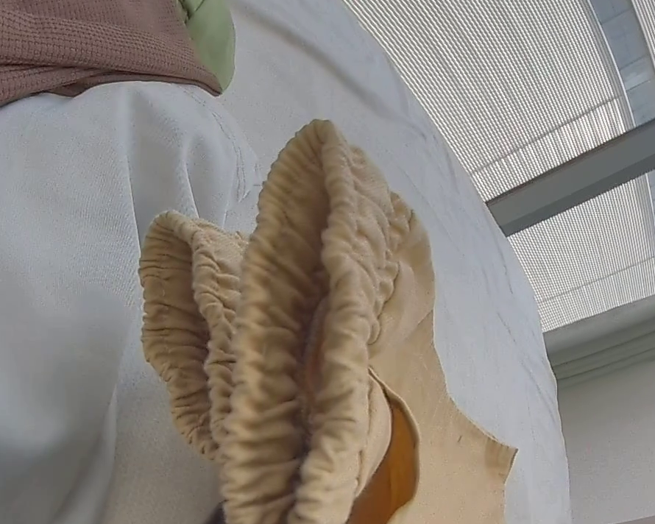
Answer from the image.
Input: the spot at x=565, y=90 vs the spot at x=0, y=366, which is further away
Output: The spot at x=565, y=90 is further.
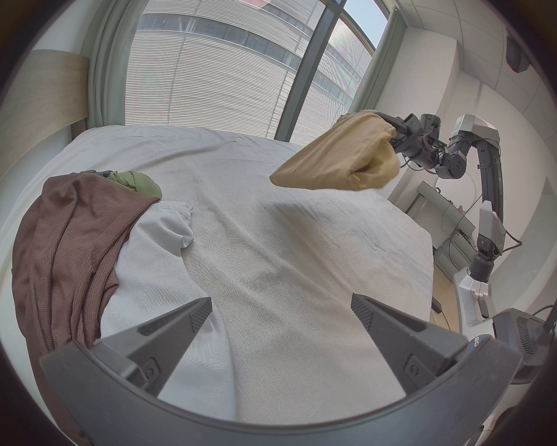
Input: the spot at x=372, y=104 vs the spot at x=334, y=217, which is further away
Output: The spot at x=372, y=104 is further.
